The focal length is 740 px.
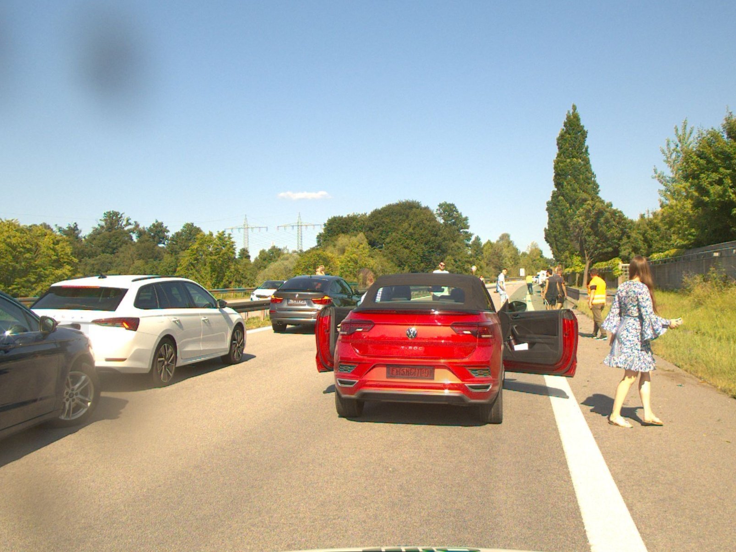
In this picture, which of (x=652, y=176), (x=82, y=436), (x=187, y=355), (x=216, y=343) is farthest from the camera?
(x=652, y=176)

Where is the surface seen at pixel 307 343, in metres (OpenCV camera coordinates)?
(-1.34, 1.44, 16.60)

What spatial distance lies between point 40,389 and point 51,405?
0.41 metres

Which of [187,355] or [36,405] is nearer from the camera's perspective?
[36,405]

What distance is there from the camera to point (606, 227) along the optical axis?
167ft

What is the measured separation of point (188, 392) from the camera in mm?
9487

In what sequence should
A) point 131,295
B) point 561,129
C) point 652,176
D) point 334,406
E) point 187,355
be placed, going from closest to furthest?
point 334,406
point 131,295
point 187,355
point 652,176
point 561,129

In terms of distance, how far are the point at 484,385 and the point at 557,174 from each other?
58.8 m

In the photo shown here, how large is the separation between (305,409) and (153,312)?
2.83 metres

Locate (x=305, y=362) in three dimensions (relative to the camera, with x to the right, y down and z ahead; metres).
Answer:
(-1.10, 1.44, 13.07)

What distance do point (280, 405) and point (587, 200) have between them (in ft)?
159

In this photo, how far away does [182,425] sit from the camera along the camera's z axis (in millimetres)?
7595

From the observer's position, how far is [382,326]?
24.3ft

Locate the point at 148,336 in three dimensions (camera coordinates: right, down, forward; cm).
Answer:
(-286, 75, 972)

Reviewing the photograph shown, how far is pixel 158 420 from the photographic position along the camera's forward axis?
7.78 meters

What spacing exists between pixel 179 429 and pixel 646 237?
154ft

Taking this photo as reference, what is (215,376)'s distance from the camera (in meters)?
11.2

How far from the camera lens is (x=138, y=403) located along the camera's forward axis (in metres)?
8.83

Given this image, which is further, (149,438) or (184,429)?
(184,429)

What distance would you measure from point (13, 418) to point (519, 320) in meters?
5.91

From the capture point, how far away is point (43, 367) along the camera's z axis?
670 cm

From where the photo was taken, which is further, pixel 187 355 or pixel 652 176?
pixel 652 176

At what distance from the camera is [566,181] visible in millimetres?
62254
